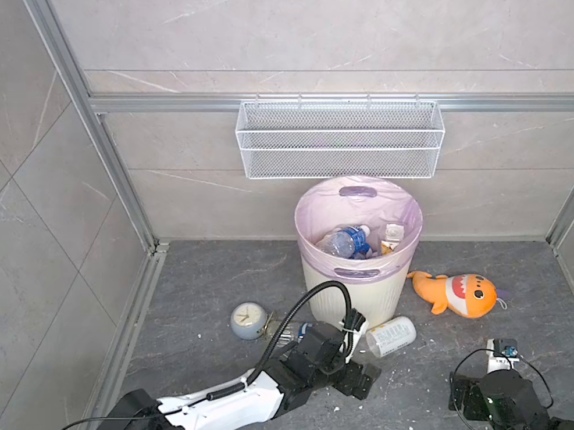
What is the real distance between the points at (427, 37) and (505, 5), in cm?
14.8
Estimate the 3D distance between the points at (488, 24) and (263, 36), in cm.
43.7
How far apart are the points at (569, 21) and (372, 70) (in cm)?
38.5
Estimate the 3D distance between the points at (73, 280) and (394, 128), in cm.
77.5
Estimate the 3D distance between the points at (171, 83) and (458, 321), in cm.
85.3
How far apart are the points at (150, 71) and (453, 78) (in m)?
0.64
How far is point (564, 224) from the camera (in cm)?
119.7
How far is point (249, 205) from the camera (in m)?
1.15
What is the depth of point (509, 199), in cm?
115.9
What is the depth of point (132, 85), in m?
0.91
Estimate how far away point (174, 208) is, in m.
1.17
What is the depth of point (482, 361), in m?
0.98
